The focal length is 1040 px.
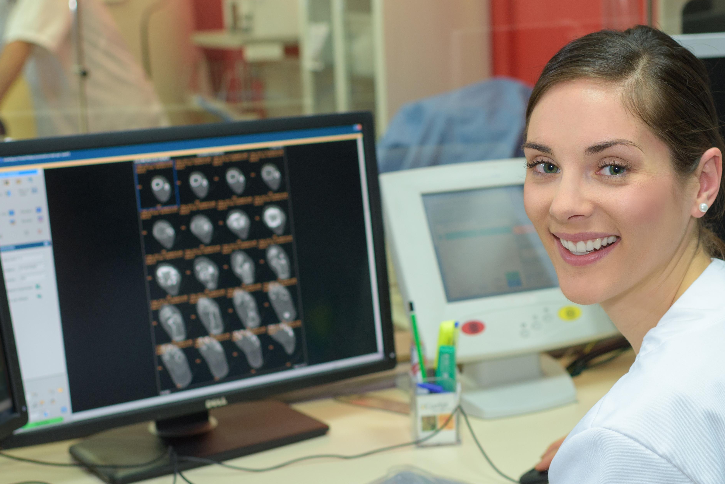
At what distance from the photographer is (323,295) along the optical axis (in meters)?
1.45

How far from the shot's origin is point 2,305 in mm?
1227

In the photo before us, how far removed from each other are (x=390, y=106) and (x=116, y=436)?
2.46 m

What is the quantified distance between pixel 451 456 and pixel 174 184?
0.50m

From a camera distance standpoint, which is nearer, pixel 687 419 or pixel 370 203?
pixel 687 419

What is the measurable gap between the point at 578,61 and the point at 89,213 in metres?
0.68

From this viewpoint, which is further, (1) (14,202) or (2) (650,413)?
(1) (14,202)

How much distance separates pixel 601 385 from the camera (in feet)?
5.24

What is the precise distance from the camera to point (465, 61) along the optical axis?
3801mm

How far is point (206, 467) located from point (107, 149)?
1.39 feet

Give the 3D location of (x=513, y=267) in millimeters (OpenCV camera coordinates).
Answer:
(225, 39, 1549)

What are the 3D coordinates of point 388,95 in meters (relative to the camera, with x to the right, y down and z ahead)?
(0.09, -0.52, 3.75)

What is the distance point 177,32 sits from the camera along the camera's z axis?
14.8 ft

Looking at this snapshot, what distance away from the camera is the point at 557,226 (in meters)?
0.92

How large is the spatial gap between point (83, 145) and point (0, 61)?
227cm

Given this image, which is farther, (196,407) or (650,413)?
(196,407)

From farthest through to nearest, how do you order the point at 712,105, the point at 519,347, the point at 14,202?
the point at 519,347, the point at 14,202, the point at 712,105

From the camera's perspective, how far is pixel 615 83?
87cm

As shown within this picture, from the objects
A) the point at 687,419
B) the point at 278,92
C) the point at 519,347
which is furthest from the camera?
the point at 278,92

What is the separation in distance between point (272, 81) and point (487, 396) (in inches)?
116

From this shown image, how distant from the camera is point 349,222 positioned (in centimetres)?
147

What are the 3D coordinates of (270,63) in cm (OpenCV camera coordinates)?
(-37, -72, 427)

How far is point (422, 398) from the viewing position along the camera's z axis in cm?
138
